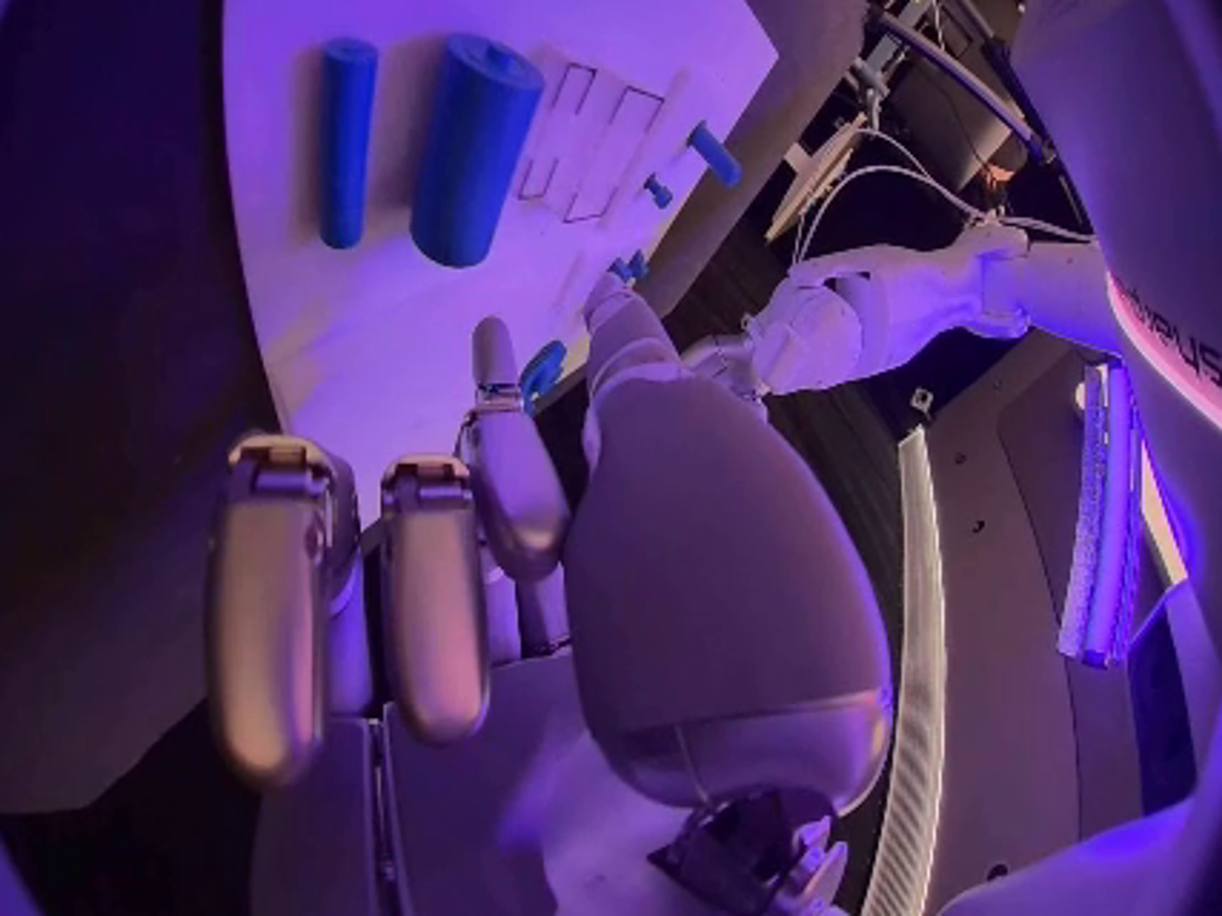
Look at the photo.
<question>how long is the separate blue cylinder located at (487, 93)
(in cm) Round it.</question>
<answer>6cm</answer>
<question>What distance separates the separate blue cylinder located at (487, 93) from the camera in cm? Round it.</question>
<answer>9cm</answer>
